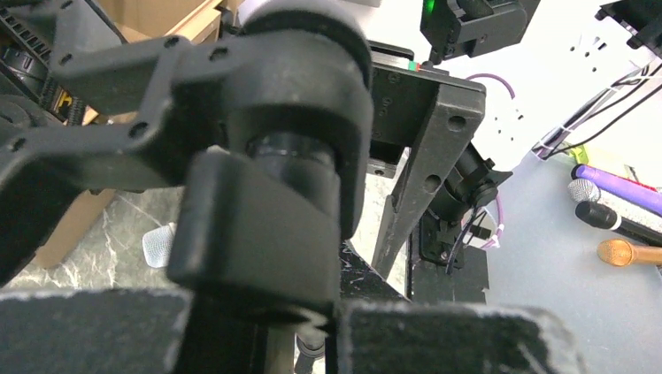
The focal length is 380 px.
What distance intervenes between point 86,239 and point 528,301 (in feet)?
1.960

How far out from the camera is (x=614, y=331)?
0.584 meters

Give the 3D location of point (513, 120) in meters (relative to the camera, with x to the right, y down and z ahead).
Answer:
(0.219, -0.080, 0.453)

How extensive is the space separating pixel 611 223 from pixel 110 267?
0.815m

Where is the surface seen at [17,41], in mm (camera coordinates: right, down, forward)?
(-328, -153, 394)

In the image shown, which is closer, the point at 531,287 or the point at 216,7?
the point at 216,7

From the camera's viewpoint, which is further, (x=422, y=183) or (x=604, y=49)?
(x=604, y=49)

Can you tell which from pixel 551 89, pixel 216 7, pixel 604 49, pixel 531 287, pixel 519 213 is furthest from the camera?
pixel 519 213

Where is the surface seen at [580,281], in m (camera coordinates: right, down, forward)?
(0.410, 0.156, 0.624)

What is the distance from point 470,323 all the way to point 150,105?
8.0 centimetres

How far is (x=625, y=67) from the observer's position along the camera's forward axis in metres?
0.380

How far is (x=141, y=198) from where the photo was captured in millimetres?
479

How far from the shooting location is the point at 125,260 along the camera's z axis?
16.90 inches

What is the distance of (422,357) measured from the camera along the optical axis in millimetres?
32

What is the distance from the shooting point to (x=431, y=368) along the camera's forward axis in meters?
0.031

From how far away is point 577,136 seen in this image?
2.596 feet

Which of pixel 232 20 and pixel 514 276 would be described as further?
pixel 514 276

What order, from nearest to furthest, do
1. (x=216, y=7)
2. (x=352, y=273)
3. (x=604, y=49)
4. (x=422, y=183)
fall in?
(x=352, y=273) → (x=422, y=183) → (x=604, y=49) → (x=216, y=7)

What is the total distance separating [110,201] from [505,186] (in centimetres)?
64.5

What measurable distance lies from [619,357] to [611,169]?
1.406 ft

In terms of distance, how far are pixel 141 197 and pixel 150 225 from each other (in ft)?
0.137

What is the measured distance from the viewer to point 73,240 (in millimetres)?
410

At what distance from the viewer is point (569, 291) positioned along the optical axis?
60.3 cm
